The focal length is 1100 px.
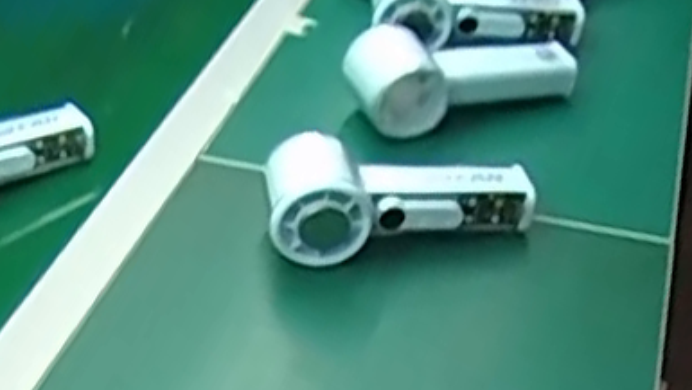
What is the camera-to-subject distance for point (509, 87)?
798 mm

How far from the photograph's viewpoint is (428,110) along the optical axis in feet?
2.481

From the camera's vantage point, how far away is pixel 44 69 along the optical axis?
1331 millimetres

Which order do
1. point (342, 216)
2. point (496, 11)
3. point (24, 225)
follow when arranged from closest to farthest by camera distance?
point (342, 216), point (24, 225), point (496, 11)

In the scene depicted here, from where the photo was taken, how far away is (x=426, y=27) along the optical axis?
832mm

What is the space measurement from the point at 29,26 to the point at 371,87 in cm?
68.4

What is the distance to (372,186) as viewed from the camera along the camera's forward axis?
646 mm

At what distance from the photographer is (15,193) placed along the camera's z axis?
72.6cm

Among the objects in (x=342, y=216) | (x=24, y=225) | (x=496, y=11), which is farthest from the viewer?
(x=496, y=11)

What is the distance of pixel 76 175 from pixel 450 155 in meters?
0.299

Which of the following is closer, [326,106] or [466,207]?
[466,207]

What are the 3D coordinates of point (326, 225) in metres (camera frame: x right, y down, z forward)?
(-0.011, 0.017, 0.619)

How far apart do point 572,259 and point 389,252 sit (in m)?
0.116

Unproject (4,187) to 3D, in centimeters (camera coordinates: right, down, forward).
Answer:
(-22.5, -0.5, 71.1)

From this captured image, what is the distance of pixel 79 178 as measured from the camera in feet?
2.518

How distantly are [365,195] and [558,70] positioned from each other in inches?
9.56

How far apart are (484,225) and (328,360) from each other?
13.3cm

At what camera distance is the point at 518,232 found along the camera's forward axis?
2.179 feet

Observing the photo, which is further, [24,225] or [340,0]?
[340,0]

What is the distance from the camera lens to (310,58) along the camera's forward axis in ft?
2.928

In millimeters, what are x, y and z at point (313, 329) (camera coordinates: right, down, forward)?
(-18, 76, 616)

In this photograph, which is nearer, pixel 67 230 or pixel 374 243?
pixel 374 243

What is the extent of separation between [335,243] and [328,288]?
0.026m
